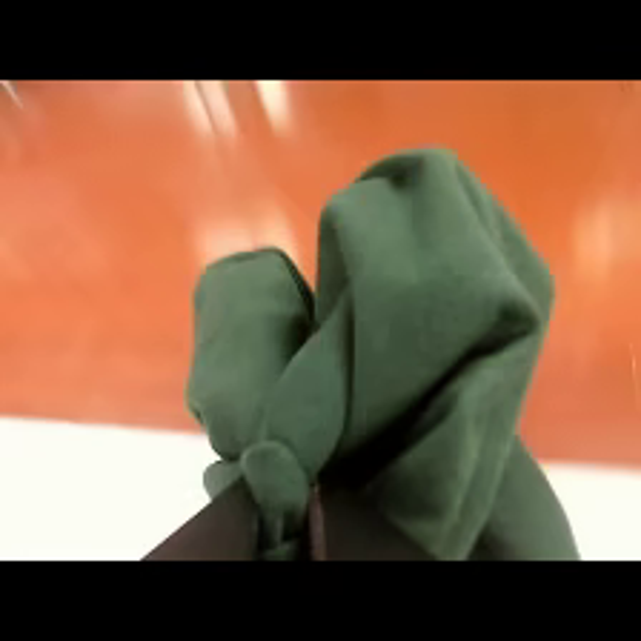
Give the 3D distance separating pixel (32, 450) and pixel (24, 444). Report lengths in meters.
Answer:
0.014 m
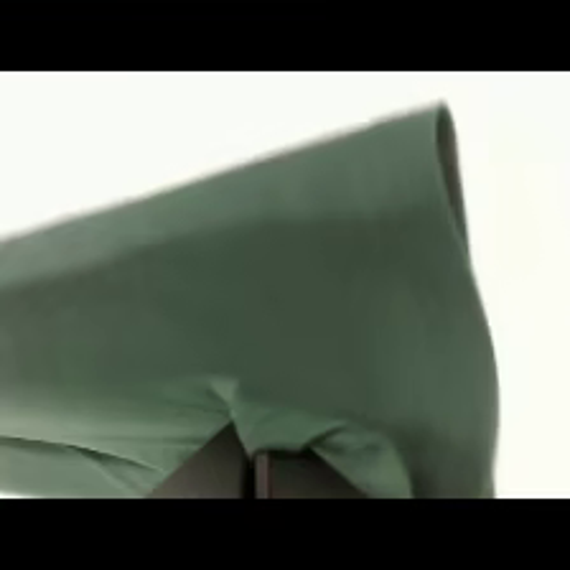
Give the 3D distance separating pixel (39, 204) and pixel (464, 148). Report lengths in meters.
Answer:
0.222 m
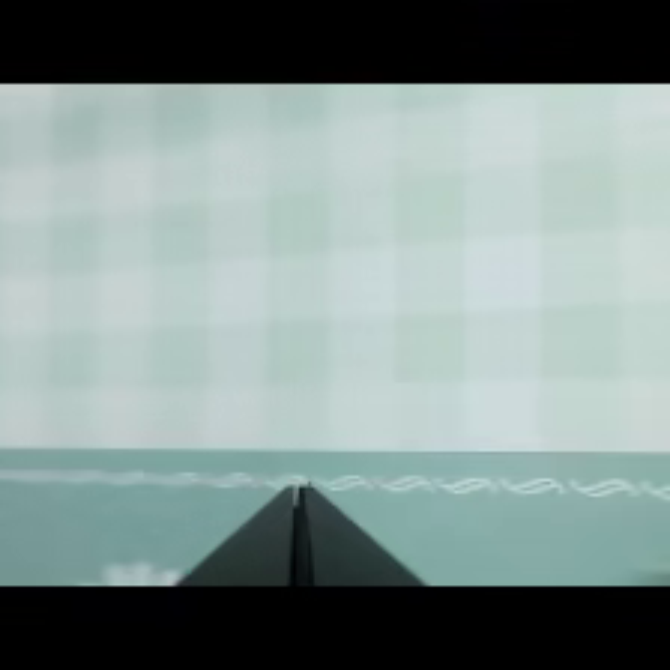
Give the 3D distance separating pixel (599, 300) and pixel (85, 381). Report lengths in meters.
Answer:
0.323 m
